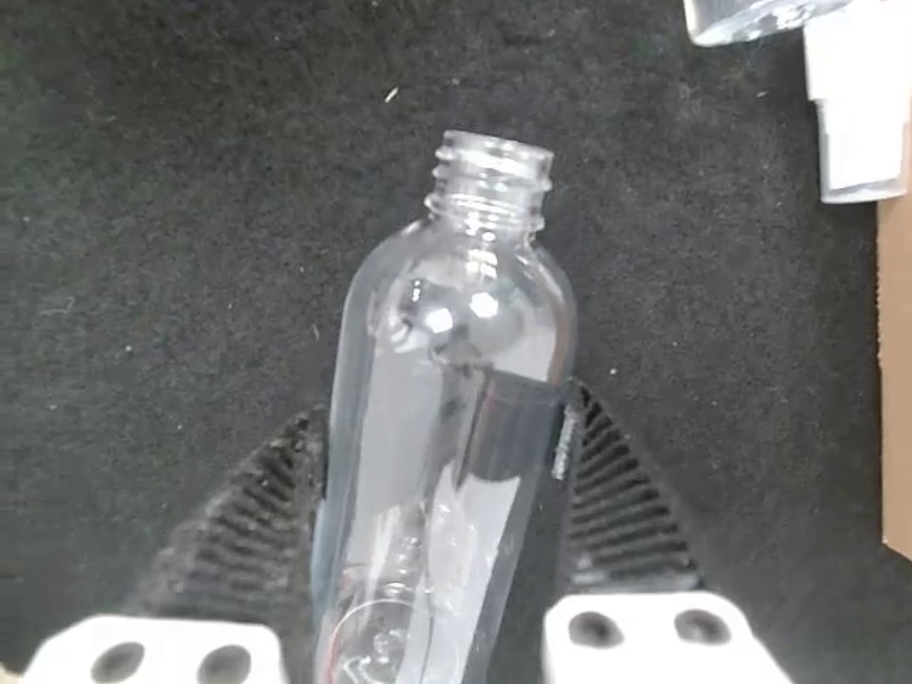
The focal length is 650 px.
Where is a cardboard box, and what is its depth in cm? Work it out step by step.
Pixel: (894, 213)
Edges: (894, 200), (894, 549)
Size in pixels = 549 - 200 = 349 px
Actual size ~ 8.8 cm
Distance from the camera = focal length * actual size / size in pixels = 650 * 8.8 / 349 = 16.4 cm
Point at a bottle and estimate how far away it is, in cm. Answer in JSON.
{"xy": [458, 345], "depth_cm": 13.2}
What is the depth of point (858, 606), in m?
0.173
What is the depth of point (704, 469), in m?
0.162
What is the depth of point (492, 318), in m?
0.133
